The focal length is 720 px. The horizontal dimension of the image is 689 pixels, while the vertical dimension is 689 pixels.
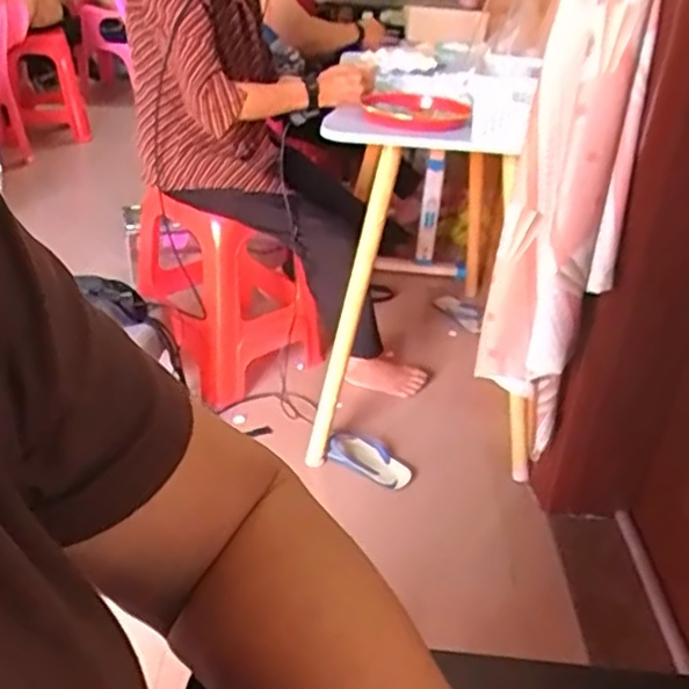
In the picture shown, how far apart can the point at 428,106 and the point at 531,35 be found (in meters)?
0.475

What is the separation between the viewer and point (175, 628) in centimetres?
32.0

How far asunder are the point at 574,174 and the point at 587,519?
795 millimetres

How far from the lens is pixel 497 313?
1.361 meters

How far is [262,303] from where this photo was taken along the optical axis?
2.054 m

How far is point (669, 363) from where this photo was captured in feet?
4.578

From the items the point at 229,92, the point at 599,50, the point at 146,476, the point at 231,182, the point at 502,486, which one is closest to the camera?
the point at 146,476

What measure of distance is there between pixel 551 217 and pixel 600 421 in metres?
0.535

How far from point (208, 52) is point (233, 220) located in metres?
0.354

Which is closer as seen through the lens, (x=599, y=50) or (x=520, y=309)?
(x=599, y=50)

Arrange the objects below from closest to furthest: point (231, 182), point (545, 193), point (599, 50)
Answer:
point (599, 50)
point (545, 193)
point (231, 182)

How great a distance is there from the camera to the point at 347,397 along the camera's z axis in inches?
82.17

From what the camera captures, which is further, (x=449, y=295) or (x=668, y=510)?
(x=449, y=295)

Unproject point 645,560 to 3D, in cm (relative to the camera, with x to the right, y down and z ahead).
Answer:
(62.2, 44.7, 149.6)

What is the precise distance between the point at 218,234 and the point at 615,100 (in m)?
0.870

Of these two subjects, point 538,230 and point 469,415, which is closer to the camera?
point 538,230

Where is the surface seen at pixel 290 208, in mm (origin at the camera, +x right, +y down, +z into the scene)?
(-115, -290, 1543)

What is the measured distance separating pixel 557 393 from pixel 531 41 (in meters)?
0.892

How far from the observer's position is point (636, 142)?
48.20 inches

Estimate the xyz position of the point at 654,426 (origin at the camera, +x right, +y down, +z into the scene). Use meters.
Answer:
(0.622, 0.164, 1.453)

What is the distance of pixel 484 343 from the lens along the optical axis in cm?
143.4

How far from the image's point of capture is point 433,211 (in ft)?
7.943

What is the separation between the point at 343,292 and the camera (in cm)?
151.1
